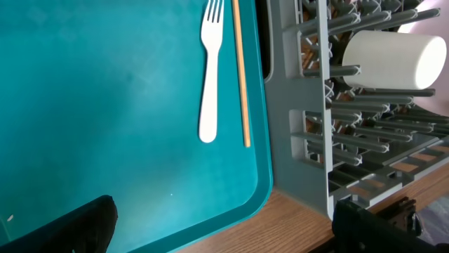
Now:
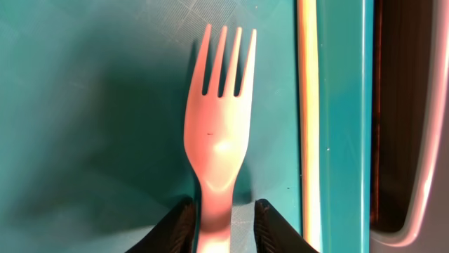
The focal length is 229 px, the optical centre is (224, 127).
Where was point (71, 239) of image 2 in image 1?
[154, 69]
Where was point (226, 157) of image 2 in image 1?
[210, 39]
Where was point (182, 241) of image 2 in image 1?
on the gripper
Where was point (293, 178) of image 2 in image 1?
[234, 58]
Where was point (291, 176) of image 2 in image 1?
[233, 57]
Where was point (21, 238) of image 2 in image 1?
[138, 65]
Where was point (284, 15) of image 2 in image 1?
out of view
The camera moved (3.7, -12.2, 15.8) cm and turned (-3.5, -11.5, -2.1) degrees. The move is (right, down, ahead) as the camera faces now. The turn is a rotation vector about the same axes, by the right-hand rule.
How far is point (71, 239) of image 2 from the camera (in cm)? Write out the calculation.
Match in image 1: (154, 69)
Lens distortion: small
With the camera's turn undone = (154, 69) rotated by (3.5, 11.5, 2.1) degrees = (204, 55)
Parallax in y = 55 - 239 = -184 px
Pixels from centre = 55 - 127 = -72 px
Depth = (focal length × move down - pixels from centre × move ahead) / parallax = (229 × (-12.2) - (-72) × 15.8) / (-184) = (-2793.8 - (-1137.6)) / (-184) = -1656.2 / (-184) = 9.0 cm
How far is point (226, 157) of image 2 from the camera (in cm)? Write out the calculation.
Match in image 1: (210, 39)
Lens distortion: small
With the camera's turn undone = (210, 39) rotated by (3.5, 11.5, 2.1) degrees = (260, 22)
Parallax in y = 22 - 157 = -135 px
Pixels from centre = 22 - 127 = -105 px
Depth = (focal length × move down - pixels from centre × move ahead) / parallax = (229 × (-12.2) - (-105) × 15.8) / (-135) = (-2793.8 - (-1659)) / (-135) = -1134.8 / (-135) = 8.4 cm
